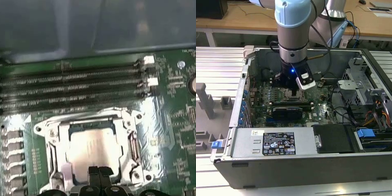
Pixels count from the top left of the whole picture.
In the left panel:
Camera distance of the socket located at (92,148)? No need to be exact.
About 177mm
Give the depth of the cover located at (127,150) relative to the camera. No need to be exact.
About 183mm
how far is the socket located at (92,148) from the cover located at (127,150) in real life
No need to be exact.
About 32mm
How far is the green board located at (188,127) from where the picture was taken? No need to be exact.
About 201mm
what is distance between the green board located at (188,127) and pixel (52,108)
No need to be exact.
About 133mm
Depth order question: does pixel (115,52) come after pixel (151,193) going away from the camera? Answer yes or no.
Yes
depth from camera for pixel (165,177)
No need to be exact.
About 191mm
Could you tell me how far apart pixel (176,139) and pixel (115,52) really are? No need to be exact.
About 102mm
